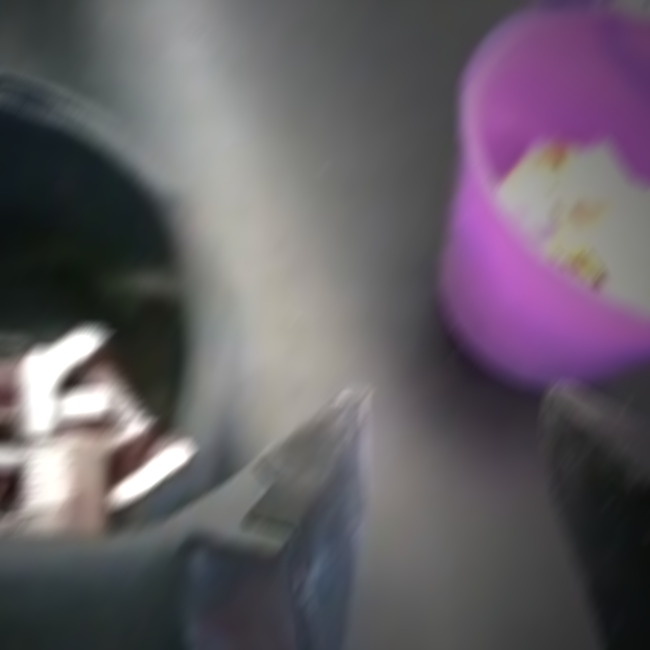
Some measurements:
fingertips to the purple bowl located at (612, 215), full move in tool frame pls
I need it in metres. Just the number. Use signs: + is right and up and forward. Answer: 0.078, 0.012, 0.143
